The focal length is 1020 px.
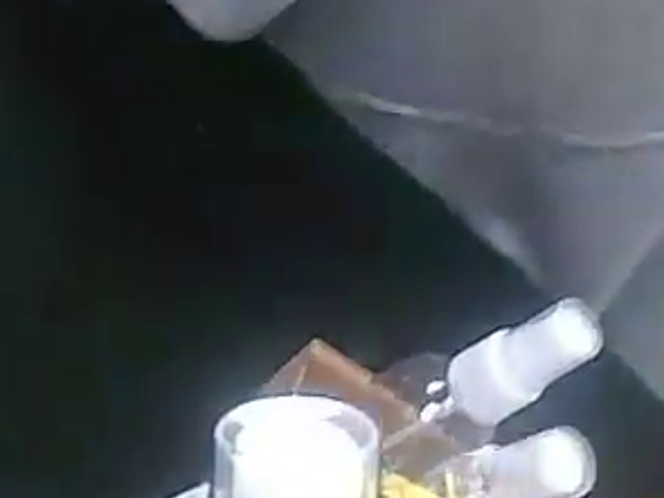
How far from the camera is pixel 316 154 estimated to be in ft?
1.623

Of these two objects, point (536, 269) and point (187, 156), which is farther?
point (536, 269)

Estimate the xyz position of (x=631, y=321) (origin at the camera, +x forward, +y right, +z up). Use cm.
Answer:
(51.6, 15.2, -3.6)

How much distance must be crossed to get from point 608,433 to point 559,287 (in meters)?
0.078

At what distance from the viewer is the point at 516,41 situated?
0.425m

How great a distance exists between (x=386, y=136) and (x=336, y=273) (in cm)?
8.4

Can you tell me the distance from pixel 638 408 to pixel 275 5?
27.6 cm

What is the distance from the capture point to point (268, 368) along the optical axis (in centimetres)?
40.4

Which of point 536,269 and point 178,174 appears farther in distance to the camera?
point 536,269

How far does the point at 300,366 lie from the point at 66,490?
3.39 inches

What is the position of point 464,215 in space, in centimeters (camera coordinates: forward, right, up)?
(52.0, 6.7, 1.7)

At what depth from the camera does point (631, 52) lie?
40.5 centimetres

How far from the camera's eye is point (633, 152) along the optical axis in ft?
1.446

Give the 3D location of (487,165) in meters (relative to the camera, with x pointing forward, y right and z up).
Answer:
(0.486, 0.073, 0.039)

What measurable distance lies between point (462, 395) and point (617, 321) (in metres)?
0.240

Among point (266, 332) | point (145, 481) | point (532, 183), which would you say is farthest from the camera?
point (532, 183)

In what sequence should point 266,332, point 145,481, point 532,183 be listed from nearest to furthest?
1. point 145,481
2. point 266,332
3. point 532,183

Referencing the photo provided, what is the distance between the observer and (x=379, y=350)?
446mm

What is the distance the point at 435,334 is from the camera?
47.3 centimetres

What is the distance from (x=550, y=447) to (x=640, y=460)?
0.937 feet

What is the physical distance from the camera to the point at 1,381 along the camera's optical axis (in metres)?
0.336

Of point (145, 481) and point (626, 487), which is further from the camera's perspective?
point (626, 487)

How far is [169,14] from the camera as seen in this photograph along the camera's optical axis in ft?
1.596
